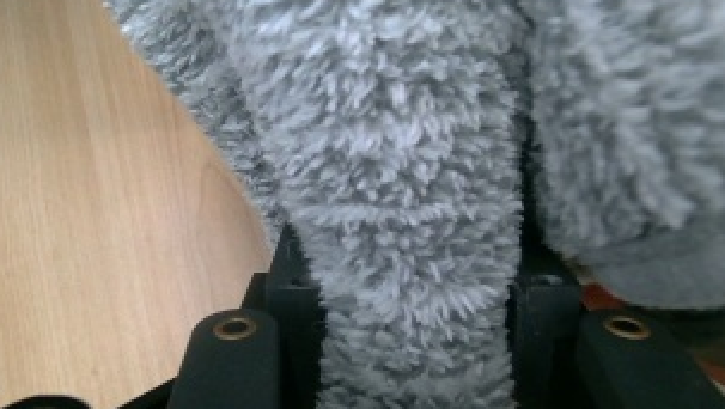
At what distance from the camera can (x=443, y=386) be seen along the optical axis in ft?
0.24

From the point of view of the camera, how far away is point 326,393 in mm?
79

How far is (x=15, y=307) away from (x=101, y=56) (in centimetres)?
11.3

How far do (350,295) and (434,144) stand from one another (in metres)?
0.03

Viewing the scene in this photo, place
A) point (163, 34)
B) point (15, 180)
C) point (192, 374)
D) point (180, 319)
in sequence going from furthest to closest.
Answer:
1. point (15, 180)
2. point (180, 319)
3. point (163, 34)
4. point (192, 374)

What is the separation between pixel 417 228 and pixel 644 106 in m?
0.03

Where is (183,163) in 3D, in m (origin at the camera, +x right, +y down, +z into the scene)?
(-0.070, -0.016, 0.203)

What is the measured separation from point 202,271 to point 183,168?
0.04 m

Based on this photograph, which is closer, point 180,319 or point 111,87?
point 180,319

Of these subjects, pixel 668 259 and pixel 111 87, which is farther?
pixel 111 87

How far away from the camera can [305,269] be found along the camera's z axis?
0.264ft

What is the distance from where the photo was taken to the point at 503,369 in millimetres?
76

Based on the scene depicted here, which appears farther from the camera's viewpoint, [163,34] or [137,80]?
[137,80]

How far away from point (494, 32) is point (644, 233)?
0.03 metres

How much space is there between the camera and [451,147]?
7.0 cm

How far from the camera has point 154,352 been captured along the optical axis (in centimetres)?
18.2

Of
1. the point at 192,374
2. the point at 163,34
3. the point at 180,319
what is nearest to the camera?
the point at 192,374

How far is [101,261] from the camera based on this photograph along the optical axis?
19.9 centimetres

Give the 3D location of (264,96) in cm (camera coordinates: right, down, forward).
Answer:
(-1.4, -1.5, 7.3)

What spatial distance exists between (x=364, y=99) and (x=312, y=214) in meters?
0.02

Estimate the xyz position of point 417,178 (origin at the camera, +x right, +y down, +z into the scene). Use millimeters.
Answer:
(7, -4, 70)

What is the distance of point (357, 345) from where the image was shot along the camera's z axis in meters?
0.07

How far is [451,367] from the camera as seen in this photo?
2.88 inches
